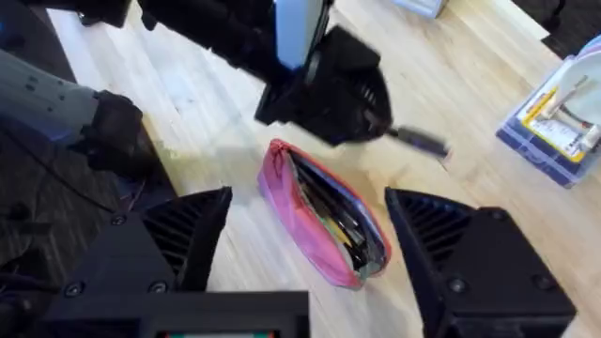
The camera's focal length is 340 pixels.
Edge to edge, the pink fabric pouch spans 4.0 inches.
Judging from the image, the pink fabric pouch is about 8.7 inches long.
